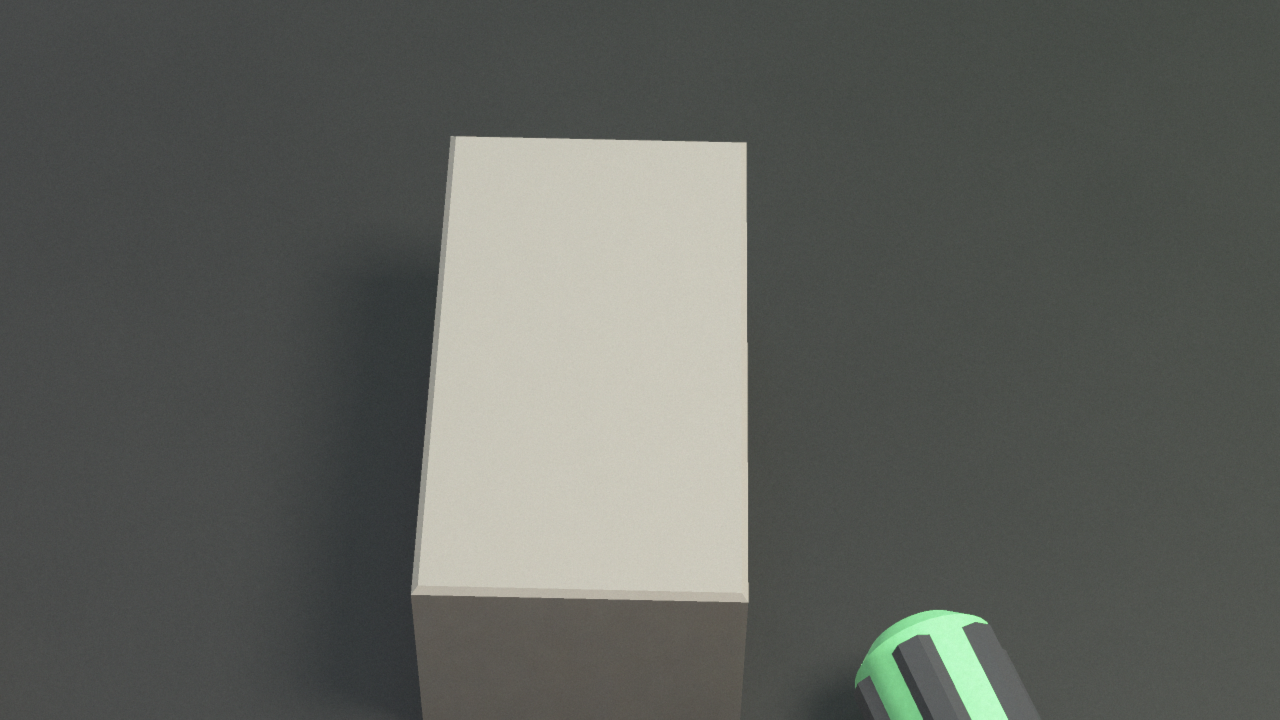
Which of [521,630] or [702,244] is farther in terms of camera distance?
[702,244]

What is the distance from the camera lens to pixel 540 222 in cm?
36.8

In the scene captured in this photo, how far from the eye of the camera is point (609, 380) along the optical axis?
0.352 m

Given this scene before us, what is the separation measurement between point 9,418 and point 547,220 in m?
0.081

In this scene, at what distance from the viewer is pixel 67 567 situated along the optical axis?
1.213 ft

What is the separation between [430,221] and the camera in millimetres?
409

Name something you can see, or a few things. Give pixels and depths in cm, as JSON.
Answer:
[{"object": "box", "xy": [586, 435], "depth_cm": 34.6}]

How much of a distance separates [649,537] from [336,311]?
0.080 m

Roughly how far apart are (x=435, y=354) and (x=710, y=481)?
0.040 meters

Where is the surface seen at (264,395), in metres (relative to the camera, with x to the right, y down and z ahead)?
(-0.052, 0.005, 0.388)

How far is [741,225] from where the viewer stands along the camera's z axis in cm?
36.9

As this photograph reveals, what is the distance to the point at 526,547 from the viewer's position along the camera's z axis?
336 mm

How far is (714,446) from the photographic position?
1.134 ft

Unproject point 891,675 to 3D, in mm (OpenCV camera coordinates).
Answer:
(31, 38, 341)

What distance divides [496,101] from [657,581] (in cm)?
11.5

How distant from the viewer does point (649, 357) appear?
35.4cm

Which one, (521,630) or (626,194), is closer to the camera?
(521,630)

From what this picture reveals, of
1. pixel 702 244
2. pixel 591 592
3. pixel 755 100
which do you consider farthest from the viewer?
pixel 755 100
